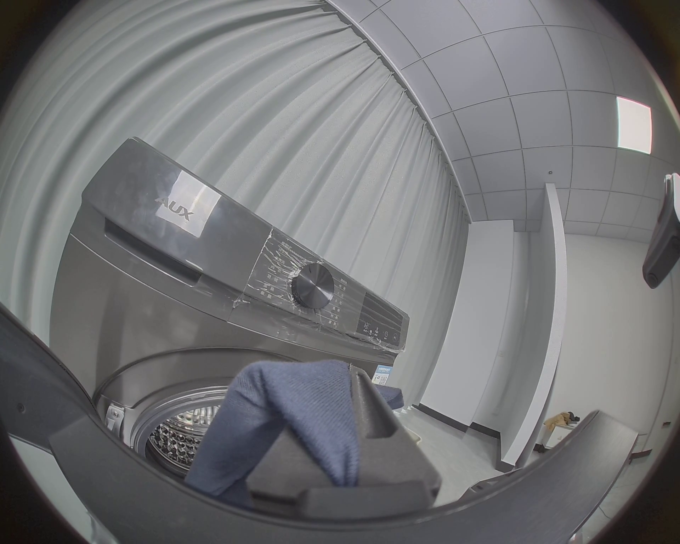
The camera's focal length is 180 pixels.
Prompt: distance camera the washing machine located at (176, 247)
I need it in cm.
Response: 14 centimeters

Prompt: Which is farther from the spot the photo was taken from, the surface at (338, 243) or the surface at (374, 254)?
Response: the surface at (374, 254)

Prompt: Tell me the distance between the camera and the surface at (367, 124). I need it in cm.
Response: 104 centimeters

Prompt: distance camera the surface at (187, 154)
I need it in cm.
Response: 47 centimeters

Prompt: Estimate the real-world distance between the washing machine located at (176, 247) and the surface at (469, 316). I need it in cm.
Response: 272 centimeters

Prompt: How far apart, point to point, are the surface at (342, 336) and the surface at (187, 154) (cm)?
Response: 78 centimeters

